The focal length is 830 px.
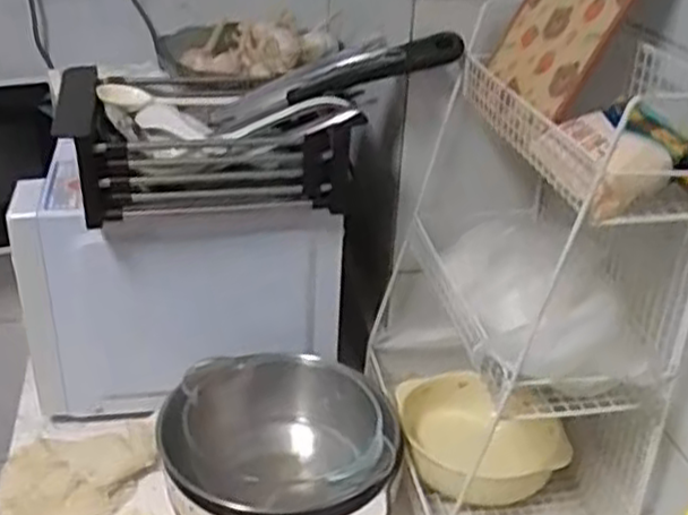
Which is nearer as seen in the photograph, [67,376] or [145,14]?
[67,376]

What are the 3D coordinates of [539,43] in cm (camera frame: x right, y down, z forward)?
(17.2, -18.9, 74.4)

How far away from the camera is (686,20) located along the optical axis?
0.672 m

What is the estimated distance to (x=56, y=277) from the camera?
0.856 meters

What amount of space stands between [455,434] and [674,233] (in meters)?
0.340

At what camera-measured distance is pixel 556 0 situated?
742 millimetres

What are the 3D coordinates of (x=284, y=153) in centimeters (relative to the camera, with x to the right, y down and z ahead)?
(-5.6, -9.8, 78.4)

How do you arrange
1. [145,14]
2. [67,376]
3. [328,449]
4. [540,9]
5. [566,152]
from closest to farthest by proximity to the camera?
[566,152] → [540,9] → [328,449] → [67,376] → [145,14]

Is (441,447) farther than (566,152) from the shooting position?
Yes

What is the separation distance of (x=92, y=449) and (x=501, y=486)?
410mm

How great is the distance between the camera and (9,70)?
1.266 m

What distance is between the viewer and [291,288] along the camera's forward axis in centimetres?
90.3

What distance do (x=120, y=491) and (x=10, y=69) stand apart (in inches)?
29.43

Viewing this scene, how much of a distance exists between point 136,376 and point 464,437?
1.312ft

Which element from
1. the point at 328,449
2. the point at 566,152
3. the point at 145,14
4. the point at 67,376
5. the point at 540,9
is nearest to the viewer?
the point at 566,152

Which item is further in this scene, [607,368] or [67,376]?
[67,376]

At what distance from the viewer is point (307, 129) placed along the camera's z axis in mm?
783

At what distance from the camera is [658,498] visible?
750mm

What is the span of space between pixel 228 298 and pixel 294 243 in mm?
119

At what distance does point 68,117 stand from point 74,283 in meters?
0.197

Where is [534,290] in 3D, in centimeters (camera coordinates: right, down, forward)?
(15.5, 2.7, 68.2)

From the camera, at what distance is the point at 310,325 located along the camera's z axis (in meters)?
0.944

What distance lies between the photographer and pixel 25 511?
0.783 meters
